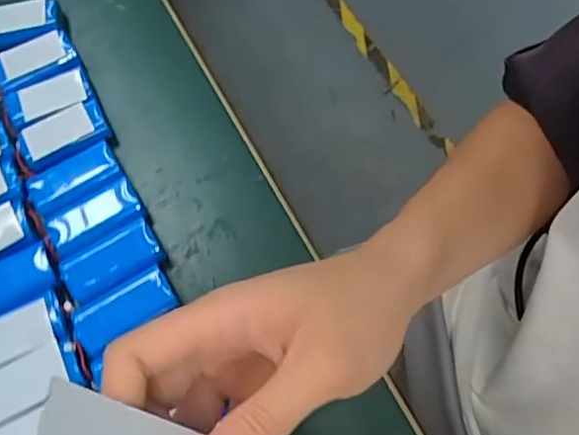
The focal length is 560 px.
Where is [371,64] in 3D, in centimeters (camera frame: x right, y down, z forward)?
(19.1, -35.9, 129.4)

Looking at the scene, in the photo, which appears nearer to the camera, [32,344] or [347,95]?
[32,344]

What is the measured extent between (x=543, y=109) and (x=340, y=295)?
217 millimetres

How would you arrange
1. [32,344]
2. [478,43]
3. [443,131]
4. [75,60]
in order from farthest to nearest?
1. [478,43]
2. [443,131]
3. [75,60]
4. [32,344]

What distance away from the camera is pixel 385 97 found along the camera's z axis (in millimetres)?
1199

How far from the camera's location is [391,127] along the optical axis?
3.979 ft

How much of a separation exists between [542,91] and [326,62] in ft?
3.231

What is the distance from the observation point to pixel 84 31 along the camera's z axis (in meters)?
0.465

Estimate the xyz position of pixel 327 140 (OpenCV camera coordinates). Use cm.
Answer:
(8.4, -17.1, 123.5)

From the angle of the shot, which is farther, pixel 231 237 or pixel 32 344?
pixel 231 237

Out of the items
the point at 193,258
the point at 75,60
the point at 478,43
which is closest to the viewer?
the point at 193,258

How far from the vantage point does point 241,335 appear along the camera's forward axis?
8.90 inches

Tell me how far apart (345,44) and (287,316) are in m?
1.177

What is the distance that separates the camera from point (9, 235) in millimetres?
391

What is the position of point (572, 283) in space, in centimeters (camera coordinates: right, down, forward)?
(16.3, 3.7, 32.7)

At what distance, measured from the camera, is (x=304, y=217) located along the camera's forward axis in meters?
1.260

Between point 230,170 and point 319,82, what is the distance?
0.900m

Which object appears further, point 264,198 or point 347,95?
point 347,95

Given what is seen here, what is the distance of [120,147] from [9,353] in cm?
16.8

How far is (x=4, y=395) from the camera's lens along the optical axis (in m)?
0.354

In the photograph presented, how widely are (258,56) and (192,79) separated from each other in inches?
33.85

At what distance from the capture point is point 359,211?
1.256m

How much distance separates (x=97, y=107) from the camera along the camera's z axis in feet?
1.414
